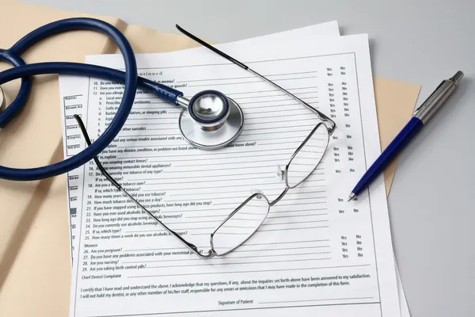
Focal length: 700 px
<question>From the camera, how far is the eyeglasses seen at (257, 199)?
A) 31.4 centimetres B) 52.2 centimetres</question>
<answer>B) 52.2 centimetres</answer>
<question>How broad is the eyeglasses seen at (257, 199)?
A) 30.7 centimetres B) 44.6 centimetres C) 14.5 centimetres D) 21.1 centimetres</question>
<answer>C) 14.5 centimetres</answer>
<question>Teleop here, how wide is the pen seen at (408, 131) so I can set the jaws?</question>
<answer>0.9 centimetres.</answer>
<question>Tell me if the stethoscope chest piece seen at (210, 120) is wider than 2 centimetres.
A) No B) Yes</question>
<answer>B) Yes</answer>
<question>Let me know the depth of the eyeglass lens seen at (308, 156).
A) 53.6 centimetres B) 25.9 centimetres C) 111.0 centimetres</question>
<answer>A) 53.6 centimetres</answer>
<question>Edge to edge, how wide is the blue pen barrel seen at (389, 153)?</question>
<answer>1.0 centimetres.</answer>
